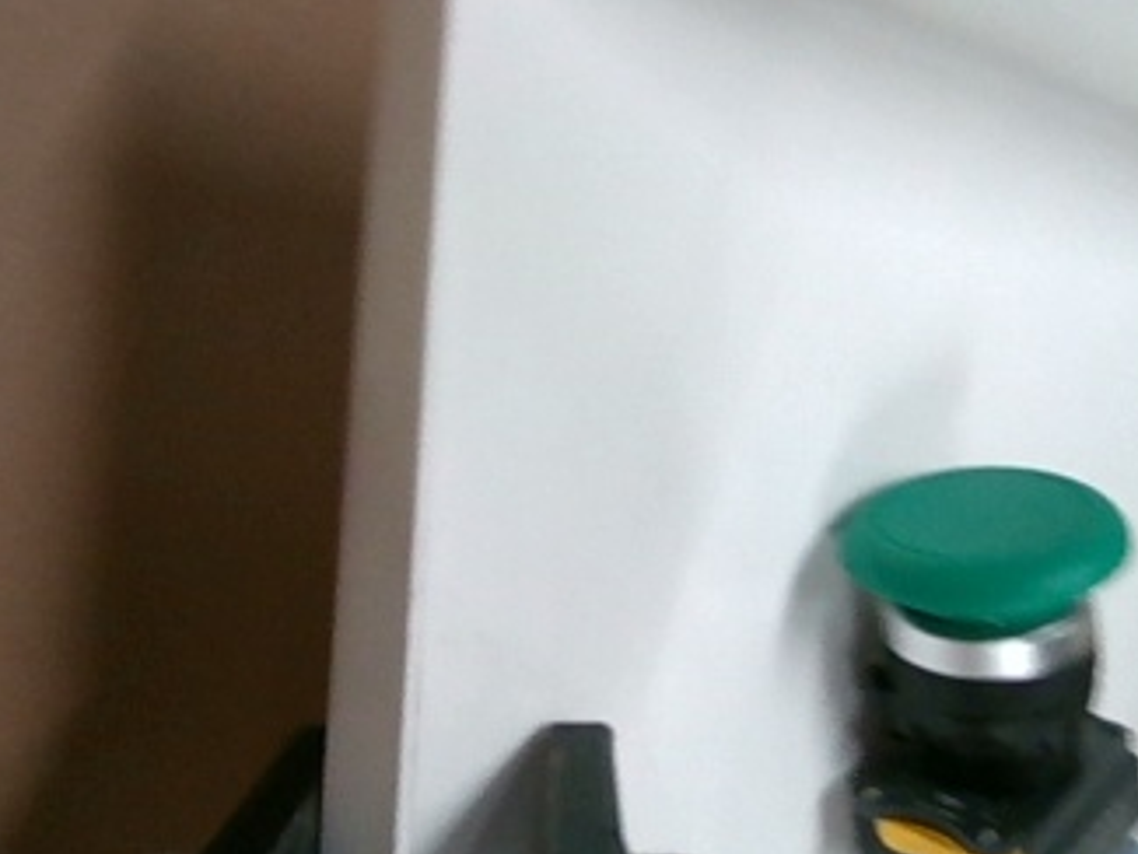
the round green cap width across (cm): 3.8
